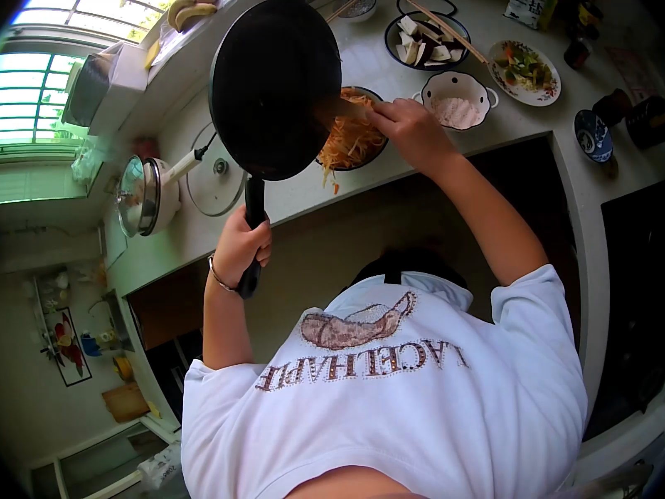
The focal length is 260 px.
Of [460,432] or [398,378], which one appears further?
[398,378]

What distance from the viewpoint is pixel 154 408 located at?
59.77 inches

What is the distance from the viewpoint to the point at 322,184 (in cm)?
56.3

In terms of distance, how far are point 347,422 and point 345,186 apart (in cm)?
46.2

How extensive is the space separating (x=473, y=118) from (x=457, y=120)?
0.110ft

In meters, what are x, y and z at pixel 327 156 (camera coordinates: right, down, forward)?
(-0.010, -0.182, 0.481)

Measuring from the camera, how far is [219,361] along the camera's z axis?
0.33 meters

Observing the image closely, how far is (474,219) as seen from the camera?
0.902ft

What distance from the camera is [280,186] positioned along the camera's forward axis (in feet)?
1.98

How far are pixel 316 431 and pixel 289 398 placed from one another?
5.2 centimetres

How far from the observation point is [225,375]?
12.12 inches

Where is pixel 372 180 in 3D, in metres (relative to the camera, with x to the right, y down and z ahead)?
(0.085, -0.144, 0.524)

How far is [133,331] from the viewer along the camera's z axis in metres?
1.34

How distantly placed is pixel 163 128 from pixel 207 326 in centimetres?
96.0

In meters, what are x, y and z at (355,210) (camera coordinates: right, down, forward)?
(0.120, -0.207, 1.352)

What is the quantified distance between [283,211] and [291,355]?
39.2cm

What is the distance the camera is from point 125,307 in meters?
1.33

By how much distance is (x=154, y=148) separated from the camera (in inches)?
33.66

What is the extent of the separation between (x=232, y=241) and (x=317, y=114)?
0.27 metres
